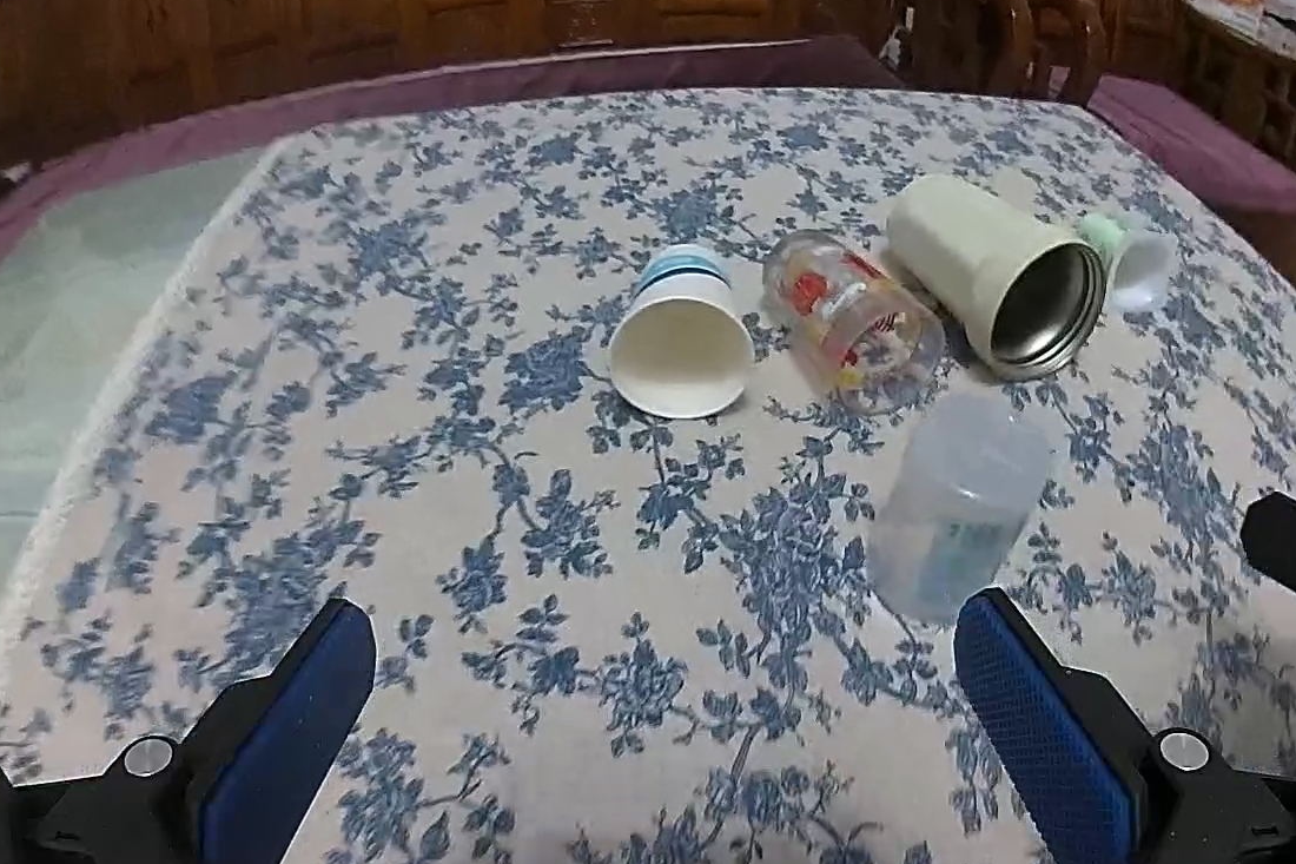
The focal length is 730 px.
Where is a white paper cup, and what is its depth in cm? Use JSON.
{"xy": [678, 348], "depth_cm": 35.4}
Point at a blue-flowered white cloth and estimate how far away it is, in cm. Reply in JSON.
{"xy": [658, 800], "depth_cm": 23.0}
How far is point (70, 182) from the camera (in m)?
1.03
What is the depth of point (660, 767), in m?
0.24
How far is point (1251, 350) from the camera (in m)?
0.41
